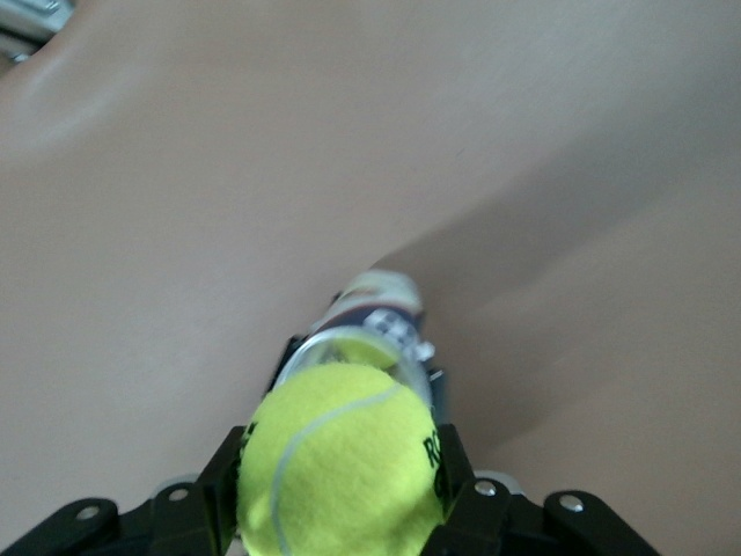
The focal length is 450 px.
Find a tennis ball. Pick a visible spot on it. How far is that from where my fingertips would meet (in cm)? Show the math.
Where the fingertips would meet: at (343, 443), depth: about 16.4 cm
Tennis ball: at (340, 460), depth: about 11.3 cm
Ahead = object depth - fingertip depth = 11.3 - 16.4 = -5.1 cm
Right of the fingertips: about 0.3 cm
Down from the fingertips: about -1.4 cm
Straight-line distance = sqrt(ahead^2 + right^2 + down^2) = sqrt((-5.1)^2 + 0.3^2 + (-1.4)^2) = 5.3 cm
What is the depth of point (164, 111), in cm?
40.9
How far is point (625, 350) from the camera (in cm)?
40.5
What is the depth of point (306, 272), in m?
0.426
